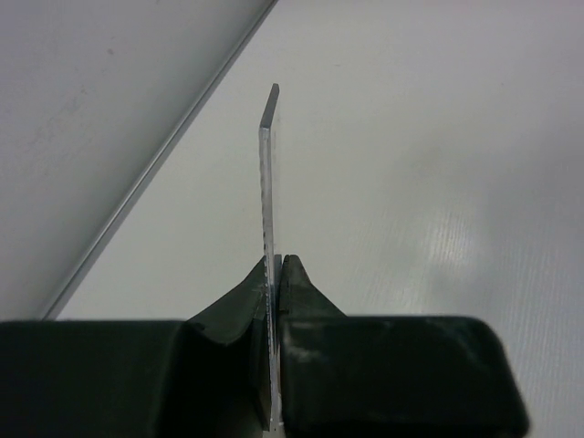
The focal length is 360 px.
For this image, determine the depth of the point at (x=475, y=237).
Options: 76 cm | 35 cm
35 cm

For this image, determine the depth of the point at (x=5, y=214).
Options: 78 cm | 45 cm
45 cm

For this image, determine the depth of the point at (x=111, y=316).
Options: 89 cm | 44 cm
44 cm

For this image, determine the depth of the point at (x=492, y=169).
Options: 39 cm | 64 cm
39 cm

